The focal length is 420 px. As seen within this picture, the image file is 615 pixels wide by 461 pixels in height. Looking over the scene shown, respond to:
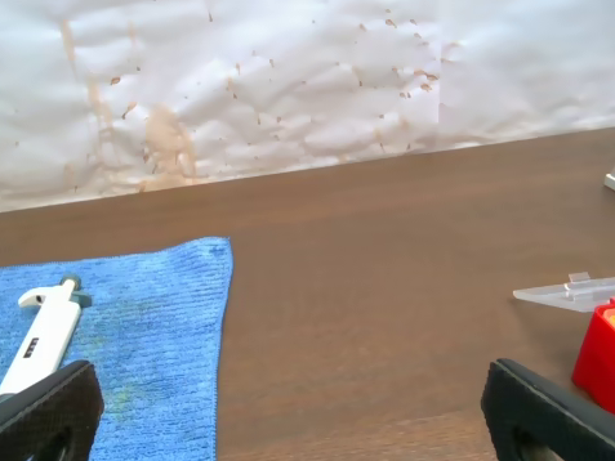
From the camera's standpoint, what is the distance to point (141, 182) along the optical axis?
0.592 meters

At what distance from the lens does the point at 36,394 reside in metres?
0.077

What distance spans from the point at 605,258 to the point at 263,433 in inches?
13.36

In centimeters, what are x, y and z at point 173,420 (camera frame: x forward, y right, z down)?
(27.6, -9.1, 12.8)

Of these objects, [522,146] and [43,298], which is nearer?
[43,298]

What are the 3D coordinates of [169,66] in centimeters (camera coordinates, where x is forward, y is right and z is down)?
(52.8, -17.8, -21.2)

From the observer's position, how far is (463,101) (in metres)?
0.604

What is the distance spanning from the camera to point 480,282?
376mm

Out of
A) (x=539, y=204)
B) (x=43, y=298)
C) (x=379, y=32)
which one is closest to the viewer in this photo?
(x=43, y=298)

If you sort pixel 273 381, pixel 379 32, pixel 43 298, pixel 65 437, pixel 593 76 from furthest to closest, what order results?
pixel 593 76, pixel 379 32, pixel 43 298, pixel 273 381, pixel 65 437

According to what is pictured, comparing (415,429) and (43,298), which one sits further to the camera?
(43,298)

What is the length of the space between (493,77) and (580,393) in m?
0.456

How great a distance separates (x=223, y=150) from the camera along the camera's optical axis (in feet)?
1.930

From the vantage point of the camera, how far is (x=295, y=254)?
0.434m

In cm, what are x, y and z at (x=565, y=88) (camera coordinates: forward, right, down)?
(61.7, 36.7, -20.4)

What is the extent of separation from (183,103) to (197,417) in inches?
16.33

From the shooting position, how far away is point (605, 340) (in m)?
0.250

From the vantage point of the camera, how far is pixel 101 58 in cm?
51.0

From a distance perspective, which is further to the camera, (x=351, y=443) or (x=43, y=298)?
(x=43, y=298)

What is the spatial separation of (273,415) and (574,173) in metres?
0.479

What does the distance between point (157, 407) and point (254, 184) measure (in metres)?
0.357

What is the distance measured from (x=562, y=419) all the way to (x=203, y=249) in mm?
399

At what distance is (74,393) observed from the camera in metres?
0.087
